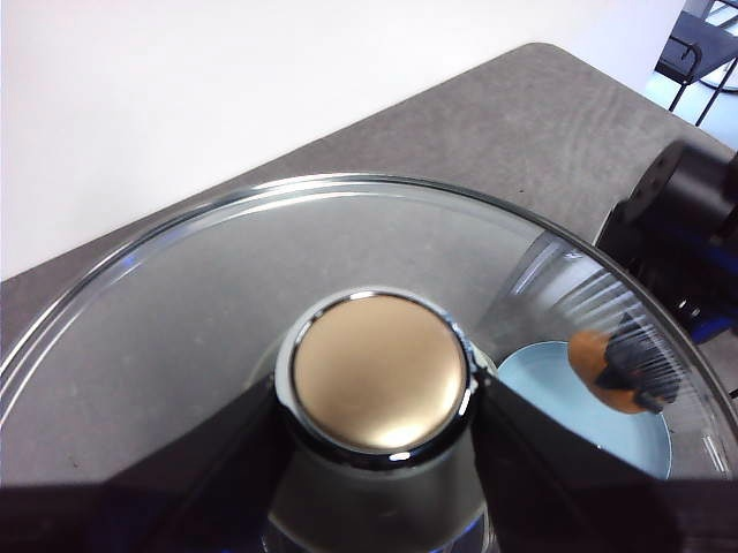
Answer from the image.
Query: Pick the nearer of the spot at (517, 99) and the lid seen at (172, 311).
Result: The lid seen at (172, 311)
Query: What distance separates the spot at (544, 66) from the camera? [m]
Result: 1.038 metres
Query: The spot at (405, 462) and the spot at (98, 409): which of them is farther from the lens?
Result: The spot at (98, 409)
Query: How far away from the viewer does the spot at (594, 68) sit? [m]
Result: 1.034 metres
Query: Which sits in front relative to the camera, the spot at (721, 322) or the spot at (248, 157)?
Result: The spot at (721, 322)
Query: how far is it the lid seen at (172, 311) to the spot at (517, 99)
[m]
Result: 0.737 metres
